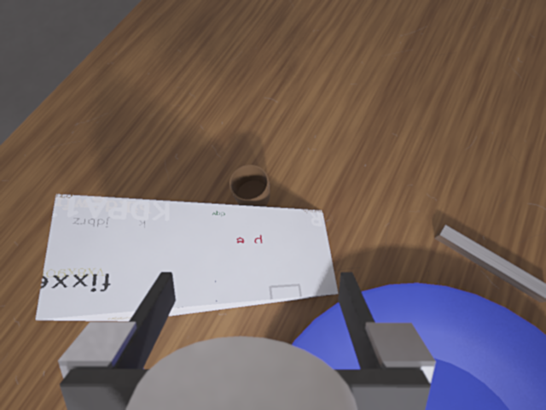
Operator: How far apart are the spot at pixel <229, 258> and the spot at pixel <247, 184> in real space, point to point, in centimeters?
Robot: around 9.3cm
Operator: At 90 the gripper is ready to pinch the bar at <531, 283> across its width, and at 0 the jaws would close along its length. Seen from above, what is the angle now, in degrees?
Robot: around 37°
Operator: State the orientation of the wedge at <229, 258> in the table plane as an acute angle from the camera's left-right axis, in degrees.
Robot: around 7°
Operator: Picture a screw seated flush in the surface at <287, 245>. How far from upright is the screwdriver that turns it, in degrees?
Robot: around 29°
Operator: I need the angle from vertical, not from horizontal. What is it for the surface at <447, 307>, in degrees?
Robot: around 68°
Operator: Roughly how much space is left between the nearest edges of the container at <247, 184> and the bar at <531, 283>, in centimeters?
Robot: around 15.1cm
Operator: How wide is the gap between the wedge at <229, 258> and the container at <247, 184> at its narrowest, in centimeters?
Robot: around 0.7cm
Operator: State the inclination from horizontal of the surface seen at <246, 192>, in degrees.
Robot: around 0°
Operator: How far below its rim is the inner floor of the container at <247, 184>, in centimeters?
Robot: around 2.8cm
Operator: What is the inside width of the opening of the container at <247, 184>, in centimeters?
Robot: around 3.2cm
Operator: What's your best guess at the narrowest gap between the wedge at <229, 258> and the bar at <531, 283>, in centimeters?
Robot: around 9.3cm
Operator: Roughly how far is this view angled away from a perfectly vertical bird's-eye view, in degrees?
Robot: around 22°
